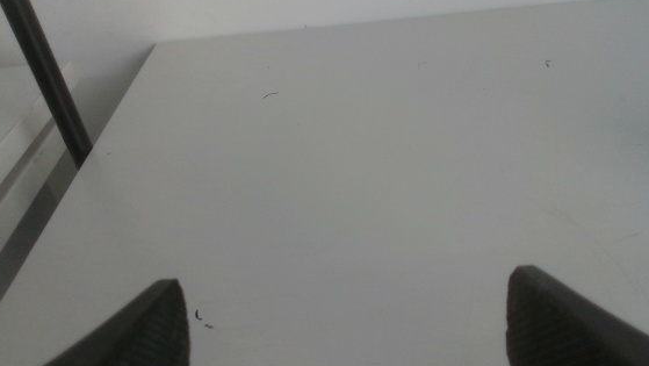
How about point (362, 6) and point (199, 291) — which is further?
point (362, 6)

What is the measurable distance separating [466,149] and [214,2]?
14.08 inches

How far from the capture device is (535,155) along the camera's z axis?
37.1 centimetres

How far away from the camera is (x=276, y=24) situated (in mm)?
611

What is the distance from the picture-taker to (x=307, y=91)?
49.1cm

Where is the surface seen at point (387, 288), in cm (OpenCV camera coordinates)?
(3.5, 5.8, 28.9)

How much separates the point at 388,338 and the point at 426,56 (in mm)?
337

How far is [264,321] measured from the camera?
28.1cm

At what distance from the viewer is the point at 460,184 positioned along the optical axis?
13.99 inches

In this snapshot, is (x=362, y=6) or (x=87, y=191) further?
(x=362, y=6)

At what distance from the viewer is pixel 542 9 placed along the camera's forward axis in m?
0.586

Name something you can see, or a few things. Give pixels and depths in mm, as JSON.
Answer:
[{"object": "dark rod", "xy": [42, 66], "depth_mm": 410}]

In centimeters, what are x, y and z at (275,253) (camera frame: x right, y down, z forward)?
(-3.0, 4.3, 32.2)

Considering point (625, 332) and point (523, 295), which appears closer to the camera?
point (625, 332)

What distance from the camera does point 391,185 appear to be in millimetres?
363

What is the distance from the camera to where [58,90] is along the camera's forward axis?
16.71 inches

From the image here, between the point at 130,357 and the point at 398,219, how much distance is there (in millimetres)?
258

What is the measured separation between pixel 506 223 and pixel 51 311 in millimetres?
272
